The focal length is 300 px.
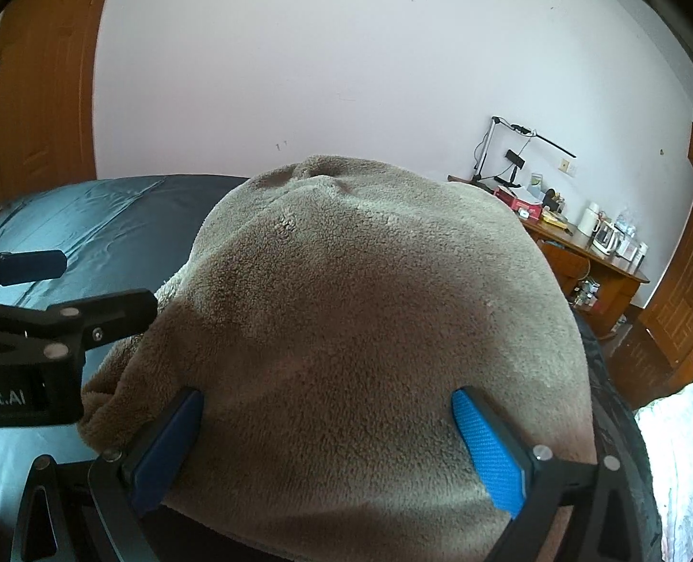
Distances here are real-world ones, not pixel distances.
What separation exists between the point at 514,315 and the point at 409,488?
96 mm

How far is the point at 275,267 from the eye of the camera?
13.3cm

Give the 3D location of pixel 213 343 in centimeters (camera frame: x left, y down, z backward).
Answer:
(5.6, 2.6, -11.5)

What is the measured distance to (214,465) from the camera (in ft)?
0.290

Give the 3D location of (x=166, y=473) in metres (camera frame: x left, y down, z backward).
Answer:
(0.057, 0.060, -0.065)

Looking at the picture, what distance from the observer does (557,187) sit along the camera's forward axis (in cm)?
145.2

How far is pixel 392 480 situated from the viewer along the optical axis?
89mm

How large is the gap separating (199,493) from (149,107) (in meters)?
1.844

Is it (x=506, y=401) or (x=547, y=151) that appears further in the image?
(x=547, y=151)

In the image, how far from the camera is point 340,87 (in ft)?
4.002

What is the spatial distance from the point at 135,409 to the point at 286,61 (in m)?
1.544

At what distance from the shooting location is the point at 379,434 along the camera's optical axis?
0.099 metres

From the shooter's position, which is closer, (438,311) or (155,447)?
(155,447)

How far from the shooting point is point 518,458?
0.206 feet

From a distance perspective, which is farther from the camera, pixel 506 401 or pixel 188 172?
pixel 188 172

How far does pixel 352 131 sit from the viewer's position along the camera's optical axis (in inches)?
53.34

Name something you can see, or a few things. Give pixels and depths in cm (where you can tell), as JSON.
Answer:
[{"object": "wooden desk", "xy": [586, 262]}, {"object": "garment", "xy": [371, 305], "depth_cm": 12.8}]

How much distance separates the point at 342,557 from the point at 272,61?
161.8cm
